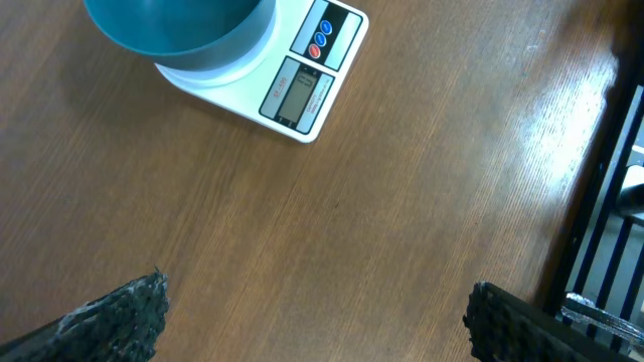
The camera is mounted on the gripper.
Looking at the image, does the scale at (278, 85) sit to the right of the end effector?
No.
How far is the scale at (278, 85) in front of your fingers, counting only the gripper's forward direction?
26.8 centimeters.
